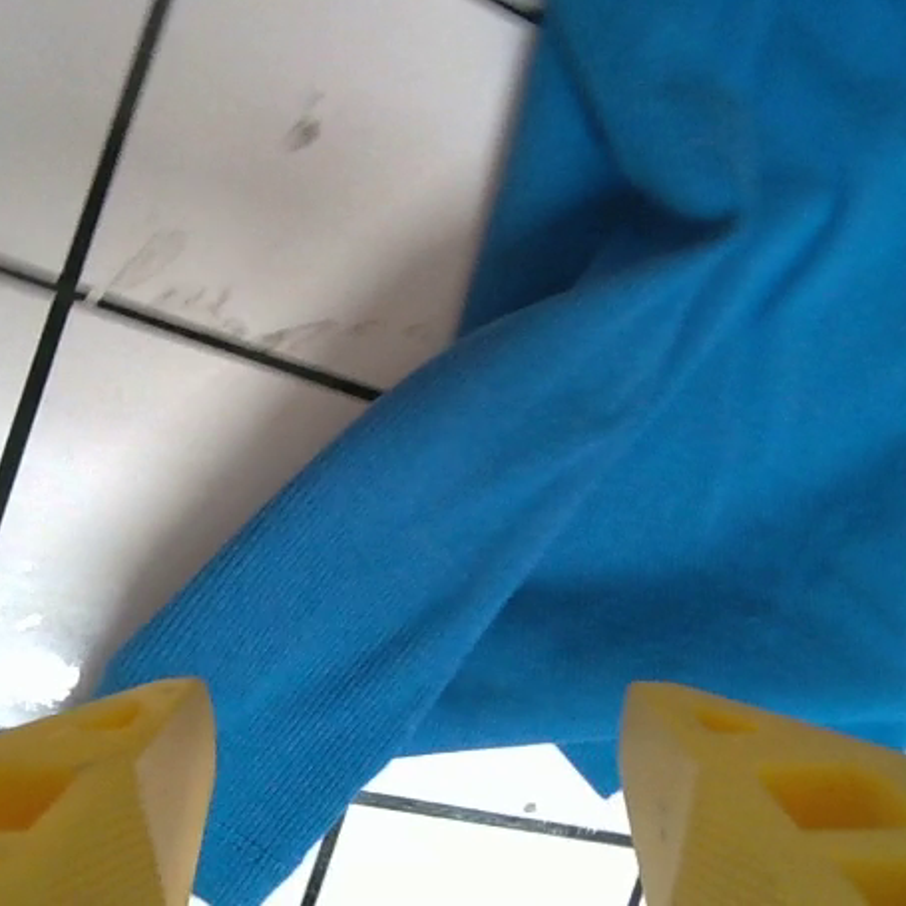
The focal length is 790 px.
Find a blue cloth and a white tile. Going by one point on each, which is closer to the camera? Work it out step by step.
Blue cloth: pixel (719, 447), depth: about 21.8 cm
White tile: pixel (299, 200), depth: about 18.1 cm
Comparison: 18.1 < 21.8
Answer: white tile
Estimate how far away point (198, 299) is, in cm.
17.7
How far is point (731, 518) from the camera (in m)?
0.22
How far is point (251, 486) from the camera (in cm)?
18.6
